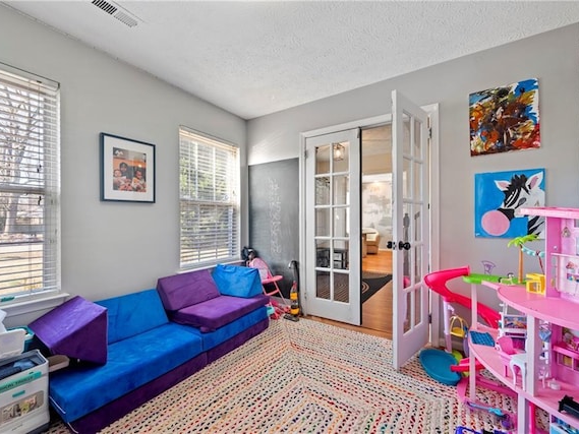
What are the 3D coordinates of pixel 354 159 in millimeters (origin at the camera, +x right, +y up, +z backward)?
(744, 668, -3038)

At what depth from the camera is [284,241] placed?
11.6 feet

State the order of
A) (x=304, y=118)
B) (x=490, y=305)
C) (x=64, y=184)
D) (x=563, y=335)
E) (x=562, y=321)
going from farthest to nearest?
(x=304, y=118) > (x=490, y=305) > (x=64, y=184) > (x=563, y=335) > (x=562, y=321)

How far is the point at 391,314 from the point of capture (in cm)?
337

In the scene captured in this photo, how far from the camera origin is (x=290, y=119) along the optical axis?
11.5 feet

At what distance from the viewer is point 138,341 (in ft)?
6.74

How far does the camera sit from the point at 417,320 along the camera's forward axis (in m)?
2.51

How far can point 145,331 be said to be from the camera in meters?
2.24

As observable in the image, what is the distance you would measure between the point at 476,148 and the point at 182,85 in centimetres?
300

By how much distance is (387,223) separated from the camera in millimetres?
8260

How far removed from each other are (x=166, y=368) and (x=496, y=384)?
235cm

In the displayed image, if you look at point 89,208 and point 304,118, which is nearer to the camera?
point 89,208

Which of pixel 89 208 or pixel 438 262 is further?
pixel 438 262

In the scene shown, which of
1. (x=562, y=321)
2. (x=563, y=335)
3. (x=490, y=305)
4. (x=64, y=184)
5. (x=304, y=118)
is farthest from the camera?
(x=304, y=118)

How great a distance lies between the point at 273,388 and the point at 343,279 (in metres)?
1.52

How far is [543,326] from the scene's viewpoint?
143cm

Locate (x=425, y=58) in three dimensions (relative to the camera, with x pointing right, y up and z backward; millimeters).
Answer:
(1259, 1472, -2468)

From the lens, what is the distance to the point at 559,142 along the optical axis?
6.93 ft

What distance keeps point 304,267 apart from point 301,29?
8.24 ft

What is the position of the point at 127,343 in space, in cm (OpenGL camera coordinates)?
(-128, -100, -202)

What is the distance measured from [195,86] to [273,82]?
0.86m

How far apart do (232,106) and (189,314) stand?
2553 mm

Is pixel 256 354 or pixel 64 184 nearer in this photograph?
pixel 64 184
